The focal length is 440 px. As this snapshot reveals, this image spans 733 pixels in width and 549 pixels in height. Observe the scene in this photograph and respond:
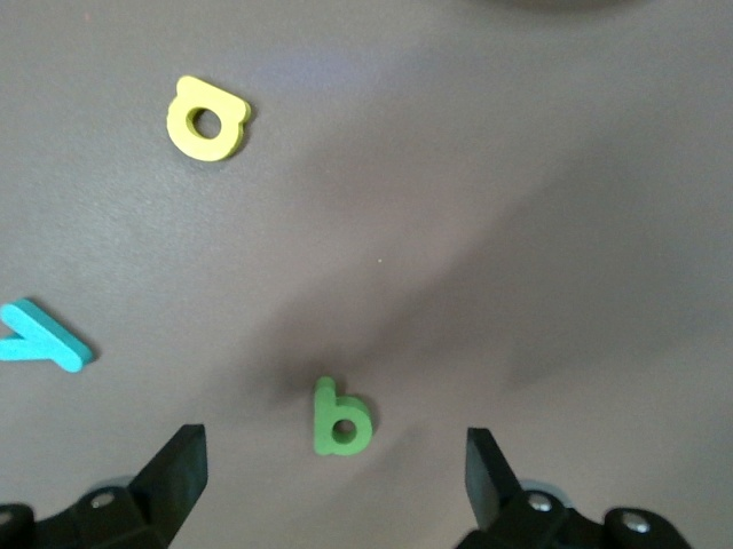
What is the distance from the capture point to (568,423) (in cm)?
19.4

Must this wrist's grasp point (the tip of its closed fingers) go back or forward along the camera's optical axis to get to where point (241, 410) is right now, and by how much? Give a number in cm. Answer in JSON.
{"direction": "forward", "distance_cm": 2.2}

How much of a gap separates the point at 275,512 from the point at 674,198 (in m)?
0.214

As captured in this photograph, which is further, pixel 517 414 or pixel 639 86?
pixel 517 414

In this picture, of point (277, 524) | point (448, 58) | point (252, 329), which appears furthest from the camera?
point (277, 524)

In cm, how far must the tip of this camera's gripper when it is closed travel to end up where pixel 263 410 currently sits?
4.0

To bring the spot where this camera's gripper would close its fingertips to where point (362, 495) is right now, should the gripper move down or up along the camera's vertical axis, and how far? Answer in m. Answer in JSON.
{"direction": "down", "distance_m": 0.039}

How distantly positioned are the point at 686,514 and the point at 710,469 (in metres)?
0.025

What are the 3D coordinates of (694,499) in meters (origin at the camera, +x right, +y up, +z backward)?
(0.153, -0.105, -0.206)

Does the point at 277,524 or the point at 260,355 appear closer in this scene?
the point at 260,355

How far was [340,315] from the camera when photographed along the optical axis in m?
0.177

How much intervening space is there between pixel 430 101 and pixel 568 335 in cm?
11.0

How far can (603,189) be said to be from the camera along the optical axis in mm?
169

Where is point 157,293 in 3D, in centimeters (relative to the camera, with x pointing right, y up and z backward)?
(-8.3, -0.7, -17.2)

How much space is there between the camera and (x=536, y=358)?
186 mm

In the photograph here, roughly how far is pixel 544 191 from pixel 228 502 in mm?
189

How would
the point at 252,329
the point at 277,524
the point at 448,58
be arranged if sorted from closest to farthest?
1. the point at 448,58
2. the point at 252,329
3. the point at 277,524

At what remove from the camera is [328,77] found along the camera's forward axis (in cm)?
15.5

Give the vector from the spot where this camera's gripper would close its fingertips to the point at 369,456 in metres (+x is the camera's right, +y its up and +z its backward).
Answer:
(0.011, -0.020, -0.030)

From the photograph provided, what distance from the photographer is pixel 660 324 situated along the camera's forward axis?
184mm

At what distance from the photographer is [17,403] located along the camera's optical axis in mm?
181

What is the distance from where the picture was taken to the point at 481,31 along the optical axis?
0.505 feet

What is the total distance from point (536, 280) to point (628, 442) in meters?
0.091

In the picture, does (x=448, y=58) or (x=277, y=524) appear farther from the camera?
(x=277, y=524)

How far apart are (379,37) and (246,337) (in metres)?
0.123

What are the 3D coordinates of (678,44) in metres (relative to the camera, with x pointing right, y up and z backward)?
(0.111, 0.083, -0.157)

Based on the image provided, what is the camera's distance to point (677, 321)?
0.604ft
